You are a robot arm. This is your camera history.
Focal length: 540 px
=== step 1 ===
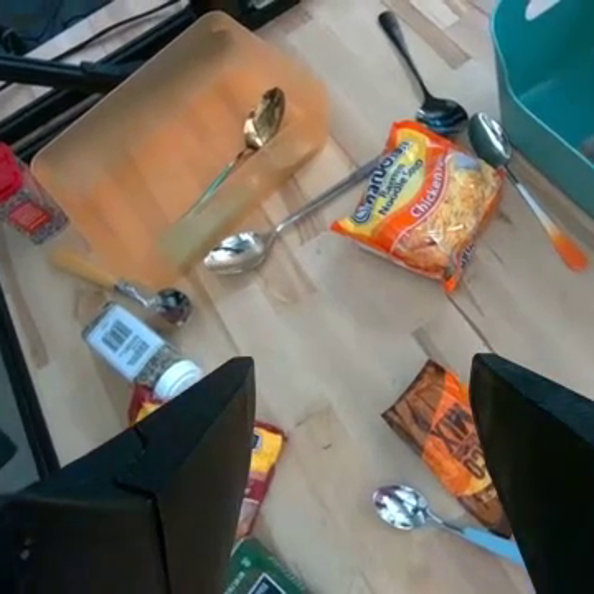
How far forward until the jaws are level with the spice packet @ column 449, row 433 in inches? Approx. 9.4 in.
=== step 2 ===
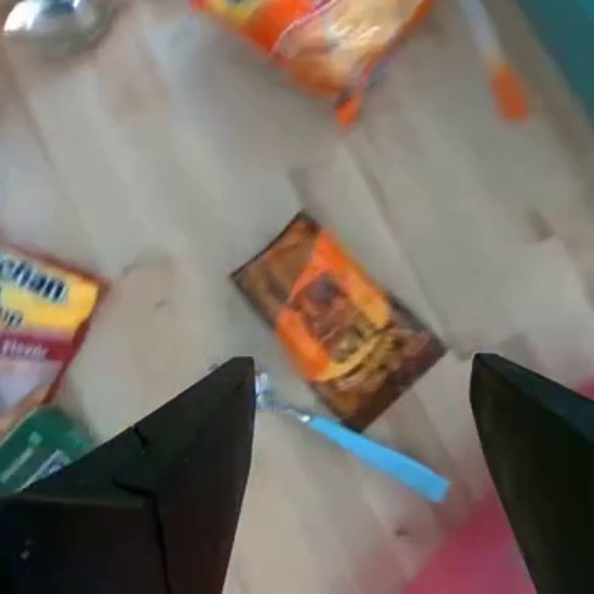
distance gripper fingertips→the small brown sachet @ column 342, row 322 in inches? Approx. 8.3 in.
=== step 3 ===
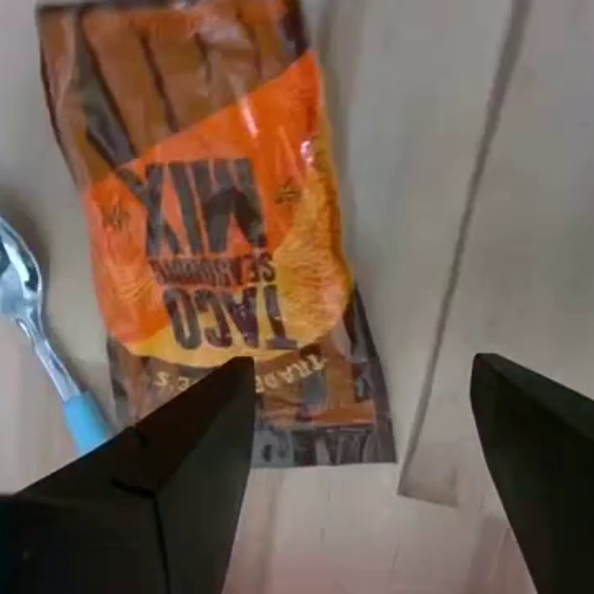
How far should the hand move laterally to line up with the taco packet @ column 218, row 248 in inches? 1.4 in left.
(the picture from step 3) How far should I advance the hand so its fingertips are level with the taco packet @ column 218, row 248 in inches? Approx. 1.1 in.
